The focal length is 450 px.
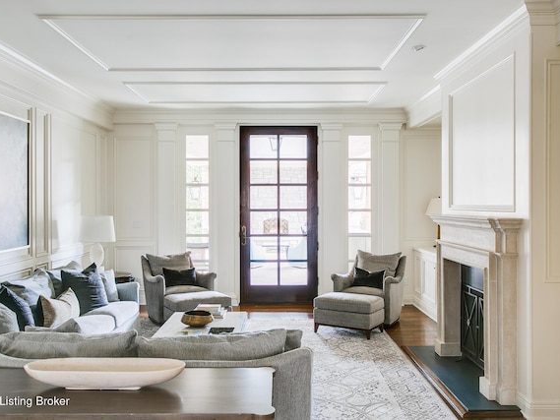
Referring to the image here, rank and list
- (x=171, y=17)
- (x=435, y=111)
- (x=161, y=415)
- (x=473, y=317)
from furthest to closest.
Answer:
(x=435, y=111), (x=473, y=317), (x=171, y=17), (x=161, y=415)

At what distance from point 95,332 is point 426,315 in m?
4.22

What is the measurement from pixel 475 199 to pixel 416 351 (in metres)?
1.61

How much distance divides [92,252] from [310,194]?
3041mm

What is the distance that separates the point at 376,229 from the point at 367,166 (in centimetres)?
92

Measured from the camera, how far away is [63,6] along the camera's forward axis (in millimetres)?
2960

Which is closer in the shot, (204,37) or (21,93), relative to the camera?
(204,37)

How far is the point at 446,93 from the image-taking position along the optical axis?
14.7 feet

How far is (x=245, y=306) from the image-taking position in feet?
21.1

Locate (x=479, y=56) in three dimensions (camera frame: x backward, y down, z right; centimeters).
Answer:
(-374, -127, 165)

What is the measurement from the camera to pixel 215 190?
21.2 feet

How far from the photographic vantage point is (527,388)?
310 centimetres

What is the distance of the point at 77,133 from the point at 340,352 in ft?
13.1

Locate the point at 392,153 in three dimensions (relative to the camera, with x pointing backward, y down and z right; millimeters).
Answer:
(-6473, -801, 1602)

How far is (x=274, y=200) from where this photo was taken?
21.6 feet

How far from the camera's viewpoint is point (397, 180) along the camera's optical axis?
254 inches

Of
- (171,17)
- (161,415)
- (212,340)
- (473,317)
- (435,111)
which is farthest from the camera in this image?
(435,111)

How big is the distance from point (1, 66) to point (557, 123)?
431 cm

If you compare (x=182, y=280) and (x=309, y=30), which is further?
(x=182, y=280)

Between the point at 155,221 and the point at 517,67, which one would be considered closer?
the point at 517,67

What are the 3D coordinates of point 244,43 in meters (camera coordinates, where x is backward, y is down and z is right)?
(-3.68, -1.36, -0.29)

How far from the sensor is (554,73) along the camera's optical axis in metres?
3.05

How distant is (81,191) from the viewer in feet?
18.5
